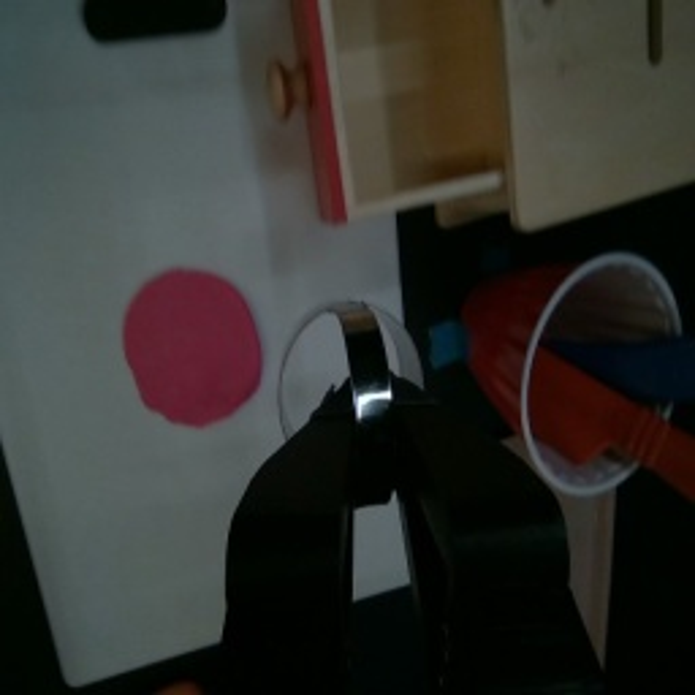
3D distance between the spot at pixel [42, 650] and the spot at pixel [397, 424] (cm): 33.4
the spot at pixel [522, 522] to the spot at pixel [384, 403] straight line (cm): 5.2
more distant of the spot at pixel [348, 66] / the spot at pixel [384, 403]: spot at pixel [348, 66]
camera range to the spot at pixel [61, 446] (cm): 28.4
the spot at pixel [42, 650] depth from viewpoint (cm): 30.2
the spot at pixel [522, 522] depth (from camera) (cm): 7.1
the spot at pixel [397, 424] camera range (cm): 11.2
